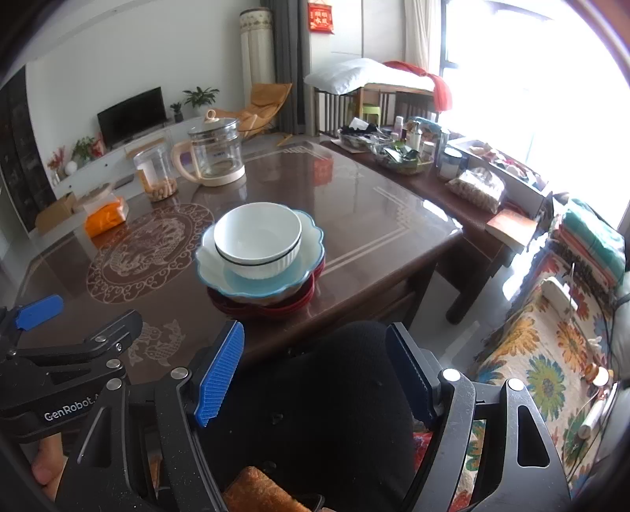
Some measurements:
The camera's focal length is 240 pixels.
the blue scalloped bowl at x=260, y=282 camera range (cm)	28.6
point-to-point distance the bench at x=420, y=179–the blue scalloped bowl at x=260, y=282 (cm)	76.0
the bench at x=420, y=179 compared to the spot at pixel x=320, y=368, nearer	spot at pixel x=320, y=368
